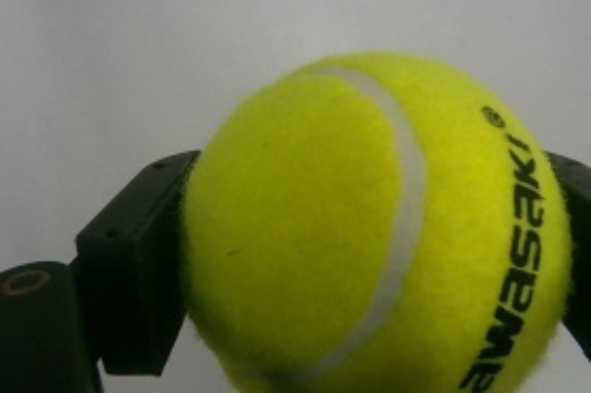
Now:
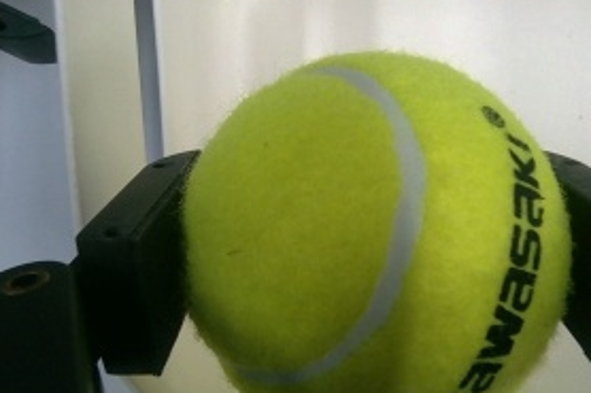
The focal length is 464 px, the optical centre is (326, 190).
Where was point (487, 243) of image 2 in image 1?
moved
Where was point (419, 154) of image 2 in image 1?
moved
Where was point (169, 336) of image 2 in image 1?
on the gripper
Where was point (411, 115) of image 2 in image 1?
moved
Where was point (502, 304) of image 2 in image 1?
on the gripper
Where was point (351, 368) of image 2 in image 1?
moved
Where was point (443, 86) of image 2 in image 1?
moved
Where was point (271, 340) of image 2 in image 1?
moved
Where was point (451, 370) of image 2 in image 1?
moved
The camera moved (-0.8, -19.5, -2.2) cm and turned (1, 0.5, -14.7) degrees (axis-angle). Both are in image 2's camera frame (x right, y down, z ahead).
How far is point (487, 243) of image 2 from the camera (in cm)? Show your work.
Same point in image 1: it moved, so can't triangulate
Depth by eye ≈ 6.4 cm
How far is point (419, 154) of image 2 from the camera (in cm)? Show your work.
Same point in image 1: it moved, so can't triangulate
Depth by eye ≈ 6.4 cm
